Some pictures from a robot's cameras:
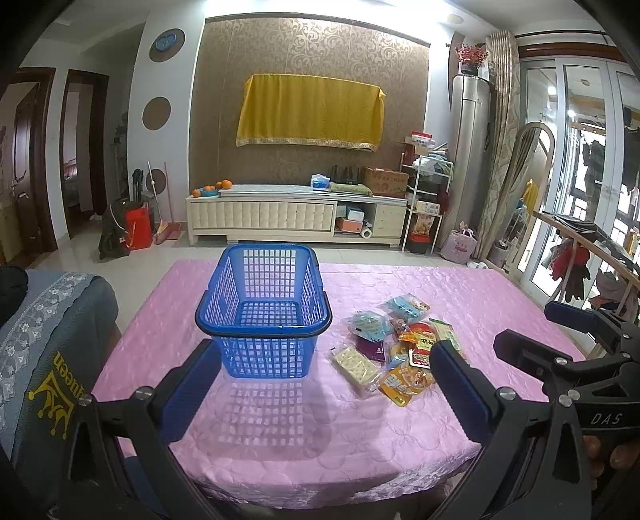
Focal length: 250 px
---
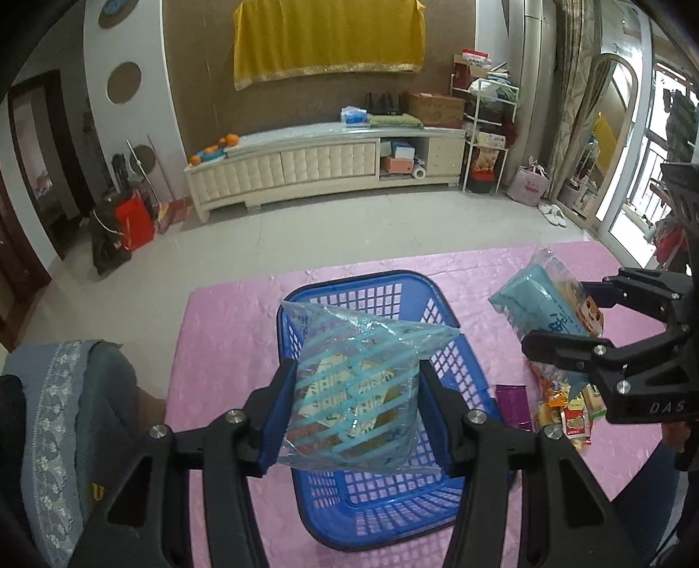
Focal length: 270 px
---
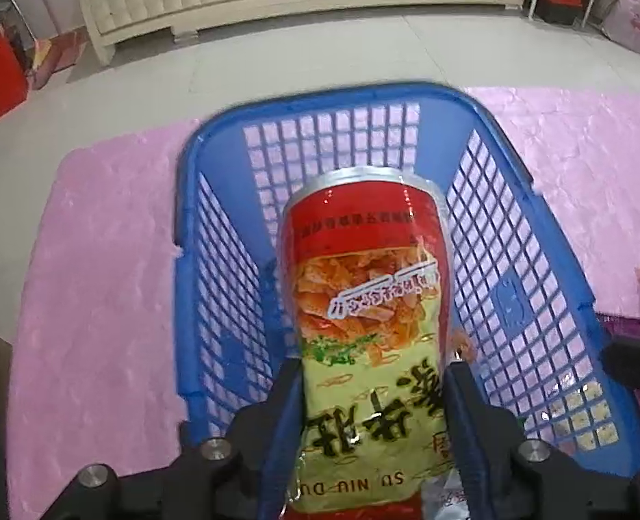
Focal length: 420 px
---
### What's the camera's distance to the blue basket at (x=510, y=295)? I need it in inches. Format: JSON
{"result_in": 8.0}

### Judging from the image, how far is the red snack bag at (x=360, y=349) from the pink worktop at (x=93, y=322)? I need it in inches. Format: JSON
{"result_in": 10.8}

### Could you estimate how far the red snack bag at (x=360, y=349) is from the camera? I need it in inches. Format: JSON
{"result_in": 4.0}

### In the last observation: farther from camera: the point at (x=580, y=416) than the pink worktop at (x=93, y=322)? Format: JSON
{"result": false}

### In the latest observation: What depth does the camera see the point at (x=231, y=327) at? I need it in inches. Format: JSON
{"result_in": 8.3}

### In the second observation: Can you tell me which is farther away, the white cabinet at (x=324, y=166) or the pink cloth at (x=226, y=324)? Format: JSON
{"result": "white cabinet"}

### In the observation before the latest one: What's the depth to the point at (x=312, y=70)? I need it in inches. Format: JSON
{"result_in": 46.4}

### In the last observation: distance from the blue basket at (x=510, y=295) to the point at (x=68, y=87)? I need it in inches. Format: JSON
{"result_in": 64.0}

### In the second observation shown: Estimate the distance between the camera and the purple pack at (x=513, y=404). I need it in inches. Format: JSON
{"result_in": 11.4}

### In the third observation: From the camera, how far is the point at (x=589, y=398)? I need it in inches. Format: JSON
{"result_in": 5.7}

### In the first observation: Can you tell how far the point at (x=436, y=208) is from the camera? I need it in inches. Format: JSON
{"result_in": 68.7}

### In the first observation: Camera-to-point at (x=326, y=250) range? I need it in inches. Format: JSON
{"result_in": 70.3}

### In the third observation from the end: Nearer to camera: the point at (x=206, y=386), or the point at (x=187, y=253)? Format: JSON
{"result": "point at (x=206, y=386)"}

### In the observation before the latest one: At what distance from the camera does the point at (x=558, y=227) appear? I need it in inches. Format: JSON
{"result_in": 54.3}

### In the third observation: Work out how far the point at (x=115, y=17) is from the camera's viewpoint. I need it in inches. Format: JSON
{"result_in": 45.7}

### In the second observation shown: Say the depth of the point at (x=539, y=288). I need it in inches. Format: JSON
{"result_in": 4.7}

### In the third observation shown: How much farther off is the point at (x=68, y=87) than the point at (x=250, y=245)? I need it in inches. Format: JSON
{"result_in": 38.5}

